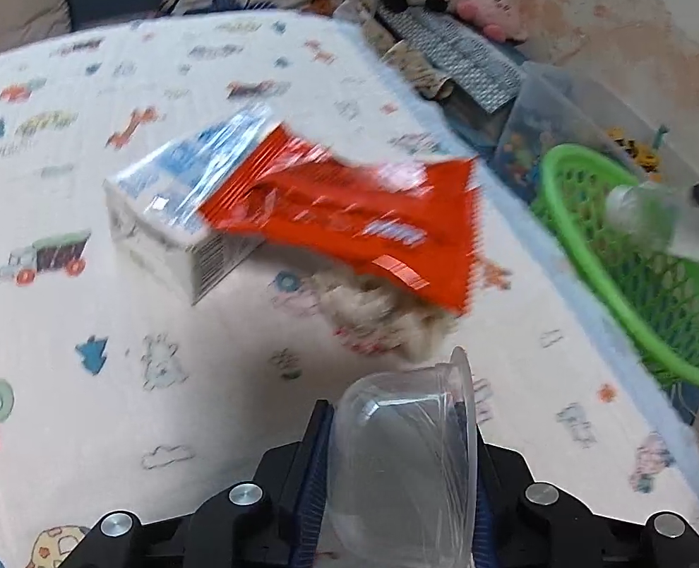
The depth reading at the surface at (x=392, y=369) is 20.5 centimeters.
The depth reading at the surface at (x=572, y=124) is 72.5 centimeters.
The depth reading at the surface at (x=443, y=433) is 9.1 centimeters.
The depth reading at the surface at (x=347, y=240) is 15.4 centimeters.
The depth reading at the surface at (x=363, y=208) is 16.3 centimeters.
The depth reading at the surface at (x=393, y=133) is 33.6 centimeters.
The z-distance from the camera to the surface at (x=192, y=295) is 19.5 centimeters.
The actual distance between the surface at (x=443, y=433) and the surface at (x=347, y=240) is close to 8.2 centimeters.
